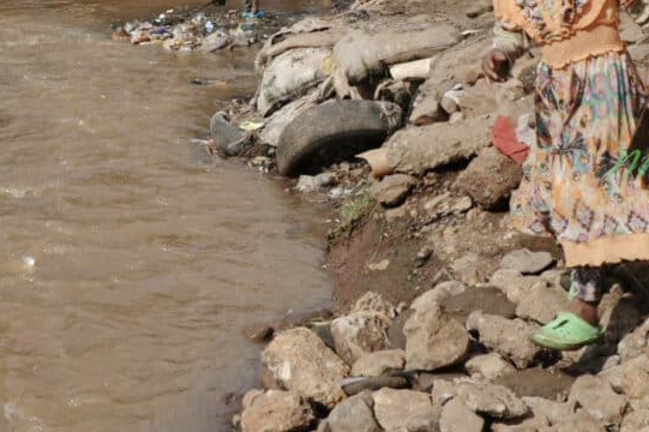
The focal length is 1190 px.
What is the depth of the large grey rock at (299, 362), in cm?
413.3
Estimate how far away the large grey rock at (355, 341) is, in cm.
432.8
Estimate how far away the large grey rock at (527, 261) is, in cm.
450.8
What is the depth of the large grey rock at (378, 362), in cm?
405.9
